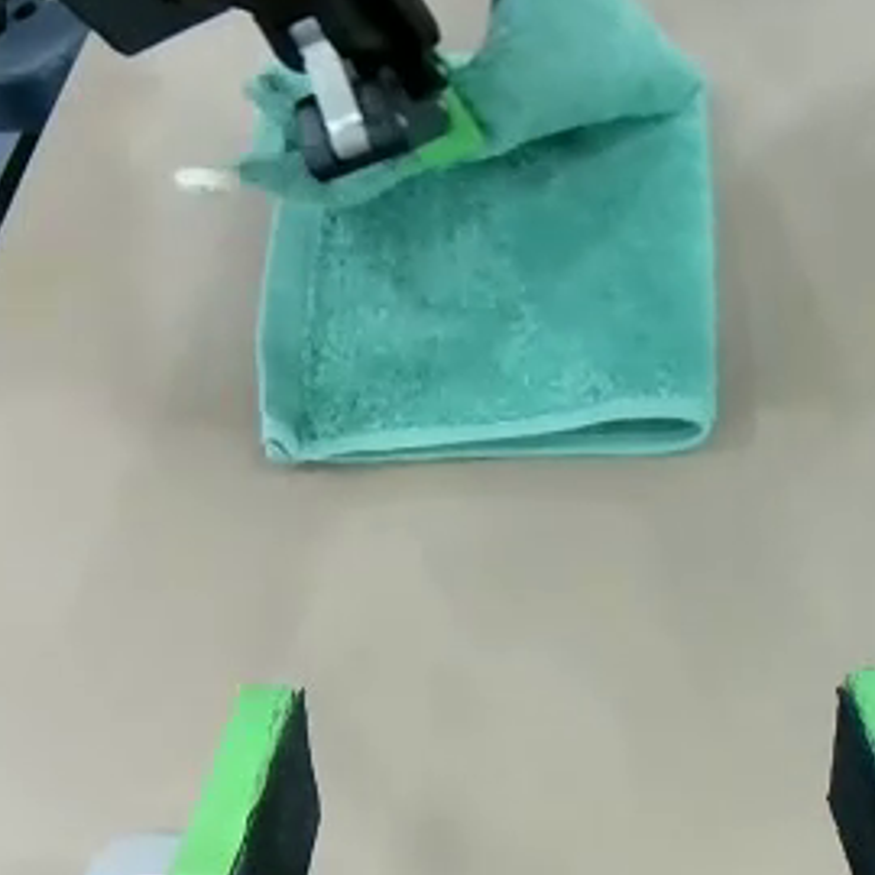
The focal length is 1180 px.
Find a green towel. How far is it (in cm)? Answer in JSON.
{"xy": [507, 303], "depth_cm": 43.7}
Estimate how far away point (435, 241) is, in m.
0.457
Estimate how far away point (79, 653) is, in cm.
39.3
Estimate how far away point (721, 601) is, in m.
0.383
